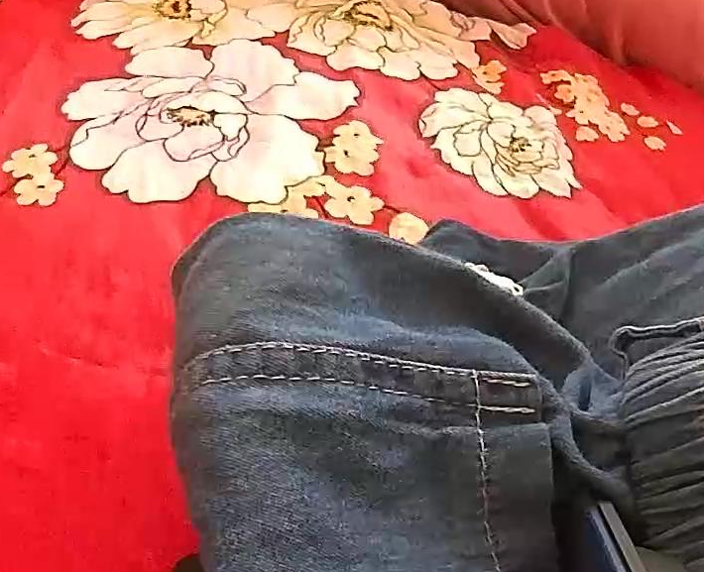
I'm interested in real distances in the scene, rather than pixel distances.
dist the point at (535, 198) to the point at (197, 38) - 24.4 cm
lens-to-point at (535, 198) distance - 33.0 cm
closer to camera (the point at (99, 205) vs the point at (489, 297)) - The point at (489, 297)
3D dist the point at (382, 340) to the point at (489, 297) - 3.4 cm
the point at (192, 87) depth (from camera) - 33.7 cm
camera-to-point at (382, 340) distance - 11.1 cm
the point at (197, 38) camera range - 38.1 cm
